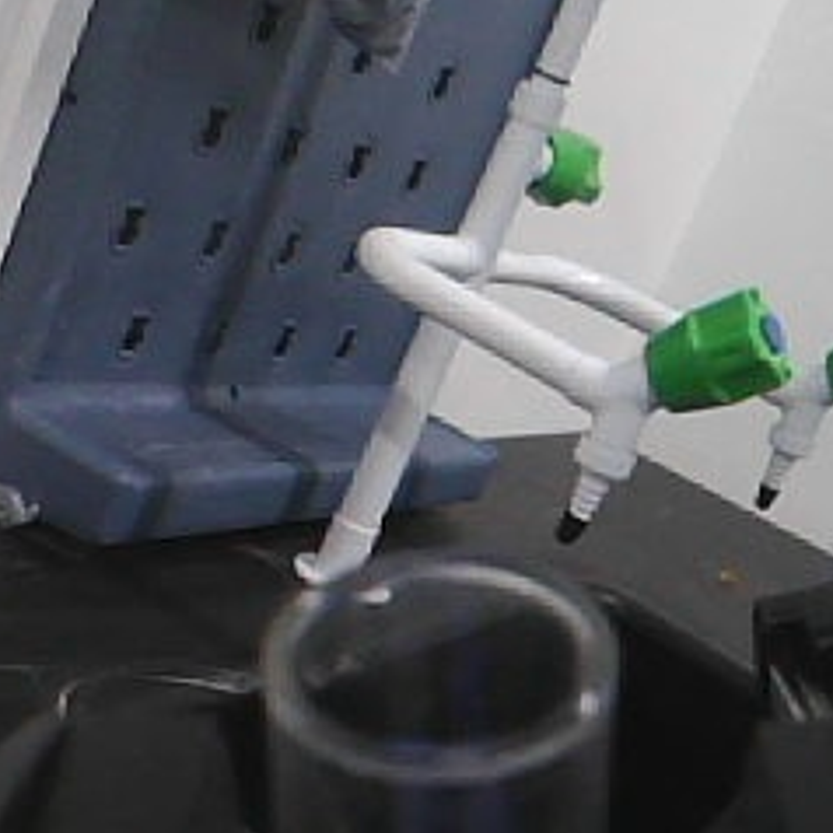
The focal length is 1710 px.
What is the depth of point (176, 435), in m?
0.86
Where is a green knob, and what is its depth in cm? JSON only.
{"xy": [715, 355], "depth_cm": 66.0}
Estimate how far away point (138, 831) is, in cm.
10.1
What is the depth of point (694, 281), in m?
1.52
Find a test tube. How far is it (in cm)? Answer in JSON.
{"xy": [442, 687], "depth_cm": 9.8}
